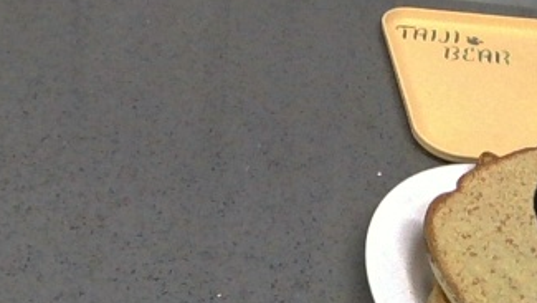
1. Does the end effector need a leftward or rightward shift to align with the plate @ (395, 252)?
Right
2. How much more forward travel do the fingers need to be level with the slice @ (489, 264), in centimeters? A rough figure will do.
18 cm
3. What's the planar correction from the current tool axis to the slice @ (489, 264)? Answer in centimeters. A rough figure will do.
Right: 15 cm / down: 22 cm
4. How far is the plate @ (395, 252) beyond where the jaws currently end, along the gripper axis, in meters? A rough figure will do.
0.21 m
